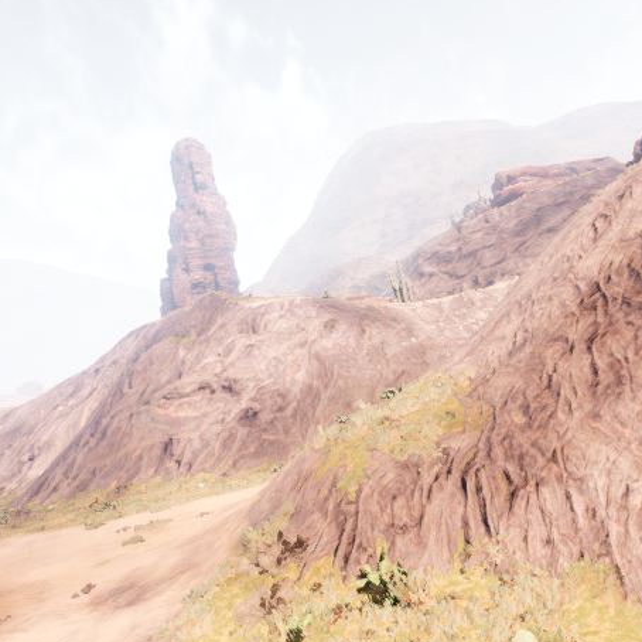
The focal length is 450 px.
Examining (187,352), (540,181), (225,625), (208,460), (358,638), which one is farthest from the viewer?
(540,181)

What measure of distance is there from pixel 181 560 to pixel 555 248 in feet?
46.1

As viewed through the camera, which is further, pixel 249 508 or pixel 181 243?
pixel 181 243

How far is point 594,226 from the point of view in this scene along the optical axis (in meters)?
11.3

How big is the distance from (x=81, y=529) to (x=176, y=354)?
52.9 feet

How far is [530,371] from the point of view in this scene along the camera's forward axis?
898cm

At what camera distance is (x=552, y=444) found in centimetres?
721

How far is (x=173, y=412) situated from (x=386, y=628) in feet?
77.6

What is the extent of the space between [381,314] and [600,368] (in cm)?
2549

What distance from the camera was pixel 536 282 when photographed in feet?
42.6

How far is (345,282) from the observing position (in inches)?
2822

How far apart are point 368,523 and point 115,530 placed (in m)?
12.0

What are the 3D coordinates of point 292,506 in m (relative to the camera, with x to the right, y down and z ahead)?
(-0.58, 4.08, 10.21)

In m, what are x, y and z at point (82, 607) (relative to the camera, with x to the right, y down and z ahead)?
(-4.81, 5.87, 10.13)

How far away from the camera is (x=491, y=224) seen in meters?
51.8

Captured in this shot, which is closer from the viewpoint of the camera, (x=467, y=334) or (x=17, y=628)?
(x=17, y=628)

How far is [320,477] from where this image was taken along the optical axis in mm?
10148

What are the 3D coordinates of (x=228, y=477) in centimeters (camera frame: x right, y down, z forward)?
(-409, 710, 2151)

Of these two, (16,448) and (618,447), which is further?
(16,448)

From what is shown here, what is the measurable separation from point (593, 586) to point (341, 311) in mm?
27088

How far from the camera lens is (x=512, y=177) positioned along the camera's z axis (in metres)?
56.9

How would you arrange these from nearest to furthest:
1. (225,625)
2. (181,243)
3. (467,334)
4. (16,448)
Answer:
(225,625) < (467,334) < (16,448) < (181,243)

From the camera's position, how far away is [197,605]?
319 inches
